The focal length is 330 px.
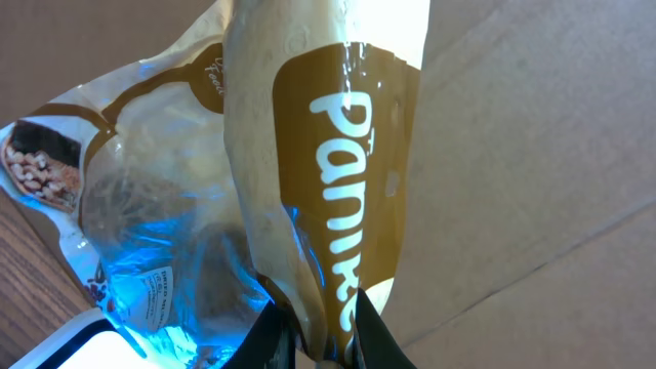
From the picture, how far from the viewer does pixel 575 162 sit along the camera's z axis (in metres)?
0.20

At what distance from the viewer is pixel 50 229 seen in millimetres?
270

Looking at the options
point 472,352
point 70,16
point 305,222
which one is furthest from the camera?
point 70,16

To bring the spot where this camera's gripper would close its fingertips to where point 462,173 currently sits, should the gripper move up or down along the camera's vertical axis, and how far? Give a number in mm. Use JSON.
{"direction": "up", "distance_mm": 41}

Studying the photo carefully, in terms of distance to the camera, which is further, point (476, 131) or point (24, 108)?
point (24, 108)

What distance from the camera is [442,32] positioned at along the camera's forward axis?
0.20 m

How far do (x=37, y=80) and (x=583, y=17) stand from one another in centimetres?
39.2

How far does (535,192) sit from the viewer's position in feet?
0.67

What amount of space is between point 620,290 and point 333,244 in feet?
0.75

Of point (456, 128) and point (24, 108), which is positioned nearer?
point (456, 128)

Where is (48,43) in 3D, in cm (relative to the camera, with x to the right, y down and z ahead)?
(-22.1, -11.2, 26.4)

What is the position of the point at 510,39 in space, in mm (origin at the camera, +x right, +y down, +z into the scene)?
(111, -86, 197)

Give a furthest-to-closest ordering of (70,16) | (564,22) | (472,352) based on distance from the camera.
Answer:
(70,16)
(472,352)
(564,22)

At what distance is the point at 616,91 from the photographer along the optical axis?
18.9cm

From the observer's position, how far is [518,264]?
0.21m

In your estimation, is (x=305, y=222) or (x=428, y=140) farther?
(x=428, y=140)

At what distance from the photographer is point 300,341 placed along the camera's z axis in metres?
0.08

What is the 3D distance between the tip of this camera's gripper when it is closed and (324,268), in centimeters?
2.9

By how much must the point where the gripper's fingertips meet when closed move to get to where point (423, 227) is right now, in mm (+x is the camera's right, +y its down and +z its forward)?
(66, -6, 126)

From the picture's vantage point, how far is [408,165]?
0.713ft

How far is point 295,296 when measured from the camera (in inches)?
2.95

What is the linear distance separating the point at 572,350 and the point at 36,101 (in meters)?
0.44

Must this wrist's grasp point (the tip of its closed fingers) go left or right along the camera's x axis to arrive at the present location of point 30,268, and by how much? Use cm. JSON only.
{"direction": "left", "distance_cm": 21.6}

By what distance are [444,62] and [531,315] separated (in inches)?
6.80

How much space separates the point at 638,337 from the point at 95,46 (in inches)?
16.73

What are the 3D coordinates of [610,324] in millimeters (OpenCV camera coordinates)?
(178, 88, 206)

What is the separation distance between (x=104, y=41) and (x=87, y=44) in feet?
0.05
